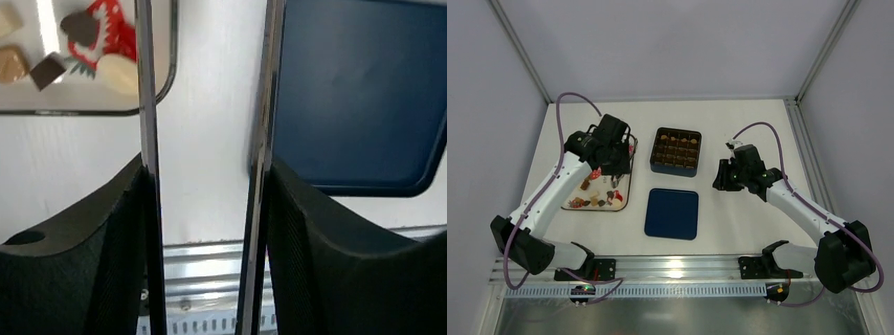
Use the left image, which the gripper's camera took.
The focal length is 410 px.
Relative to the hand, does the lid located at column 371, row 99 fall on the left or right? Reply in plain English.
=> The answer is right.
